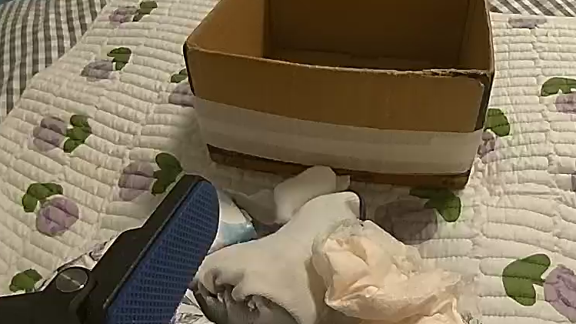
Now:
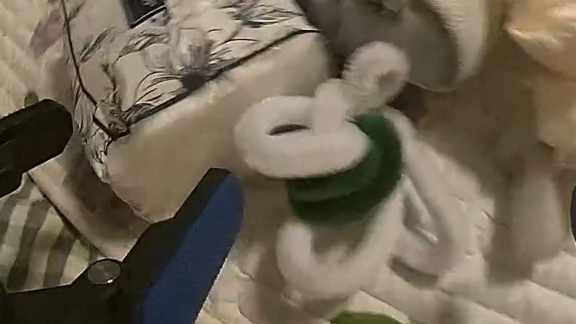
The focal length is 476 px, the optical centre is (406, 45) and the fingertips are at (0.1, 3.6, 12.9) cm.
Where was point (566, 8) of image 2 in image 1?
[362, 280]
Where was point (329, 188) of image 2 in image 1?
out of view
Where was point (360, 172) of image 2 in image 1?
out of view
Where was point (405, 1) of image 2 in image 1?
[260, 303]
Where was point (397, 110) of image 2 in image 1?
out of view
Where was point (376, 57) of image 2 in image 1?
out of view
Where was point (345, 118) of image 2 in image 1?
out of view
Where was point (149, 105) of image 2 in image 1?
out of view
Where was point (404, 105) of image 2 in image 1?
out of view
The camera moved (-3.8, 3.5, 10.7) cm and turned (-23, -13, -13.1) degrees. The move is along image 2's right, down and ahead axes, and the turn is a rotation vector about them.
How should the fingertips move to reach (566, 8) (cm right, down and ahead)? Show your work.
Same point in image 1: (362, 280)
Lens distortion: too large to triangulate
Depth by eye ≈ 14.6 cm
Right of the camera ≈ 5.1 cm
Down from the camera ≈ -1.2 cm
Offset = (right, down, depth) - fingertips = (5.1, -1.2, 14.6) - (0.1, 3.6, 12.9) = (5.0, -4.8, 1.7) cm
Would the fingertips close on that exact spot? no
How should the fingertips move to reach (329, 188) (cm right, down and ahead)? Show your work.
Same point in image 1: out of view, so can't triangulate
Depth by eye ≈ 12.7 cm
Right of the camera ≈ -2.1 cm
Down from the camera ≈ 4.0 cm
Offset = (right, down, depth) - fingertips = (-2.1, 4.0, 12.7) - (0.1, 3.6, 12.9) = (-2.2, 0.4, -0.2) cm
Would the fingertips close on that exact spot? maybe
